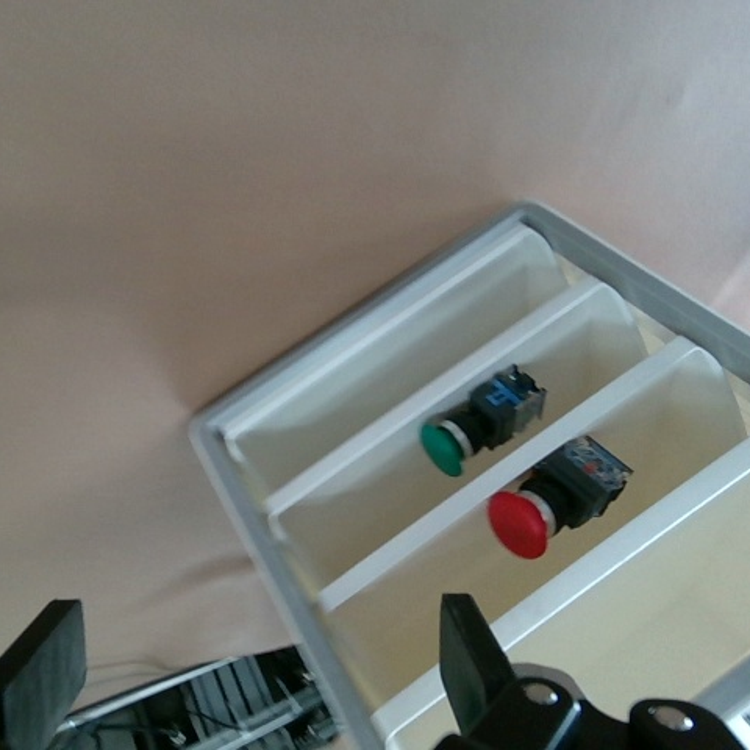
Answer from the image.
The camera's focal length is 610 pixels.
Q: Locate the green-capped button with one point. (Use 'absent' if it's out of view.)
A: 483,428
